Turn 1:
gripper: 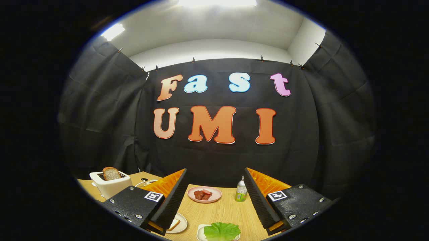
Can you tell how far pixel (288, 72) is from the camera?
87.6 centimeters
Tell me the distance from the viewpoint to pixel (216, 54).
132.3 centimeters
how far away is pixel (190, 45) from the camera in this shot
145.0 centimeters
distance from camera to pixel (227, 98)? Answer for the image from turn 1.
89.4 centimeters
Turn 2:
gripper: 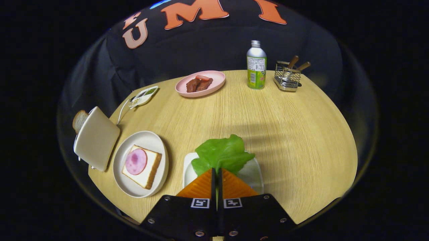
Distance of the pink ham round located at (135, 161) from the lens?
19.8 centimeters
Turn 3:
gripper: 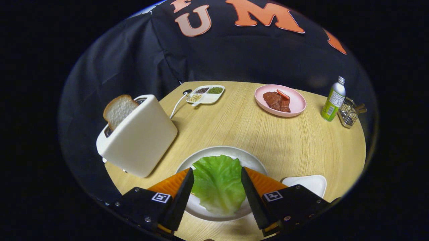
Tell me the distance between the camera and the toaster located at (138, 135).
20.3 centimeters
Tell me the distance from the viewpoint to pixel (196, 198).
18.2 centimeters
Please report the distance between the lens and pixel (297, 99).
34.1 centimeters
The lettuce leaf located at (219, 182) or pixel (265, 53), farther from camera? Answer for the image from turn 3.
Pixel (265, 53)
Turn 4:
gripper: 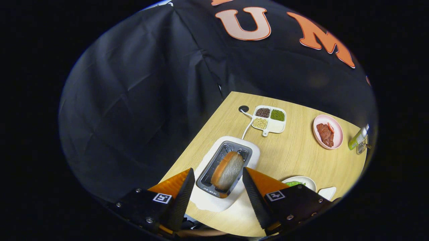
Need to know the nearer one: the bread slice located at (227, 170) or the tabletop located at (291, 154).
The bread slice
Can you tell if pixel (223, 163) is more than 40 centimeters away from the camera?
No
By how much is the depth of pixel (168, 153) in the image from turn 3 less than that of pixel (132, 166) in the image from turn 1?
53.2 centimeters
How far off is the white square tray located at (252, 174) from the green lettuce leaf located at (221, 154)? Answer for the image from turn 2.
7.3 centimeters
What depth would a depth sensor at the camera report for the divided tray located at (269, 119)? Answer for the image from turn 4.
45.5 centimeters
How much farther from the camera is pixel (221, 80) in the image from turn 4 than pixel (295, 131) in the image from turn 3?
57.0 centimeters
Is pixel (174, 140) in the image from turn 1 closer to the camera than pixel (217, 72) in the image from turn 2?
No
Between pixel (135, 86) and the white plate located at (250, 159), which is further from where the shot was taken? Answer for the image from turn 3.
Pixel (135, 86)
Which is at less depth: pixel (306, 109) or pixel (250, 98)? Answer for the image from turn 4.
Pixel (306, 109)
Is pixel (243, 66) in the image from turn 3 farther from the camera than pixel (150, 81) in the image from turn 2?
No
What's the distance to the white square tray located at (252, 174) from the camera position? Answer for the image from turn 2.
16.6 centimeters
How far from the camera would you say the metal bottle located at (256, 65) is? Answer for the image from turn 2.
25.0 centimeters
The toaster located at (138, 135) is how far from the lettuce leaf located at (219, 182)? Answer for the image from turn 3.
20.9 centimeters
